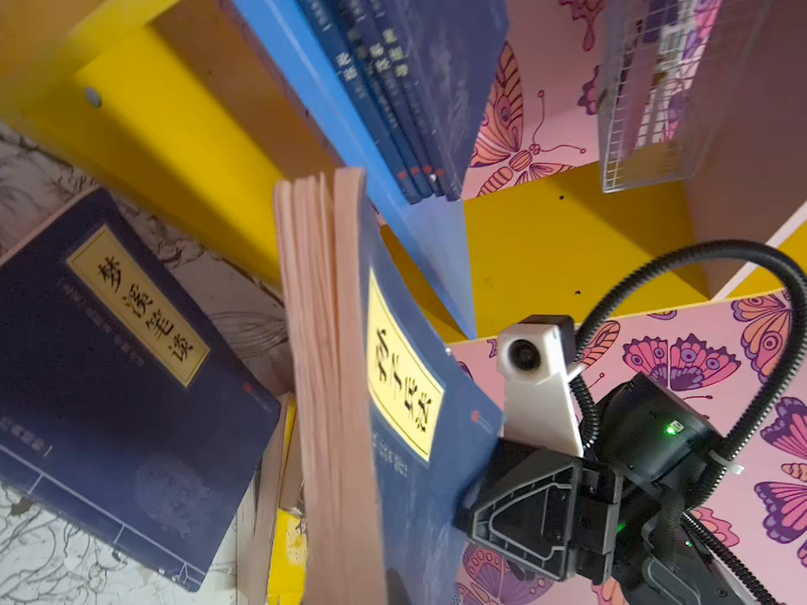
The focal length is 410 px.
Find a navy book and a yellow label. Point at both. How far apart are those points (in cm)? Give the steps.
Navy book: at (359, 85), depth ≈ 20.6 cm
Yellow label: at (102, 263), depth ≈ 21.8 cm
Offset across the image ≈ 15.8 cm
Depth offset = 21.8 - 20.6 = 1.2 cm
Distance = √(offset across the image² + depth offset²) = √(15.8² + 1.2²) = 15.8 cm
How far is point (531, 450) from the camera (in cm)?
26.0
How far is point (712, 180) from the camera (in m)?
0.414
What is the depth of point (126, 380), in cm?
22.5
